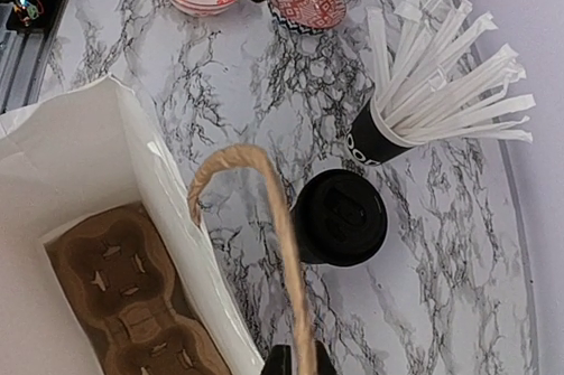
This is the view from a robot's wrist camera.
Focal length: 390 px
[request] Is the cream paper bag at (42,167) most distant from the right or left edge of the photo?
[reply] Right
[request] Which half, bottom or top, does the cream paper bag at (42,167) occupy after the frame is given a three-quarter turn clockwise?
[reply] Bottom
